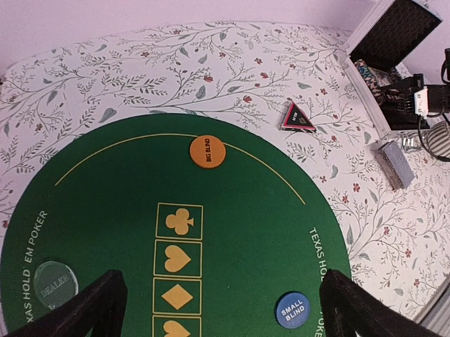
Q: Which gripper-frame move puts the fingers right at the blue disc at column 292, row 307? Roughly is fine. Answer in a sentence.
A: The move is 86 mm right, 182 mm down and 92 mm forward.
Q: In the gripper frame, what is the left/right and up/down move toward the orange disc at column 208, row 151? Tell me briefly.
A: Shift 21 mm left and 34 mm down.
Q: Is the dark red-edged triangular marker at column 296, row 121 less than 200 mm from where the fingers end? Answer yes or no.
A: No.
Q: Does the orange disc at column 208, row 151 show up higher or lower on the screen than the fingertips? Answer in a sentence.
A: In the camera image, the orange disc at column 208, row 151 appears higher than the fingertips.
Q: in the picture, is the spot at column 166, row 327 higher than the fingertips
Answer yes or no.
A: No.
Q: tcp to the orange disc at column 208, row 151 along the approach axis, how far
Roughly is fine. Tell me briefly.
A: I'd say 236 mm.
